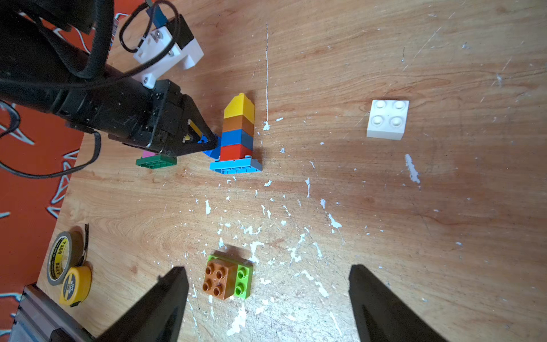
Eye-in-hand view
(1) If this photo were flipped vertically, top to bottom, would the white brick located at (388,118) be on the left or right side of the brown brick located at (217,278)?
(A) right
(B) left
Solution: (A)
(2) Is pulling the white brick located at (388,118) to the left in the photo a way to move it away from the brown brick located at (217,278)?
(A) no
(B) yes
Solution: (A)
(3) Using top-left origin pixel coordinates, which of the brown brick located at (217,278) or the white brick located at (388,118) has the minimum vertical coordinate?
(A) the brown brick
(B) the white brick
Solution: (B)
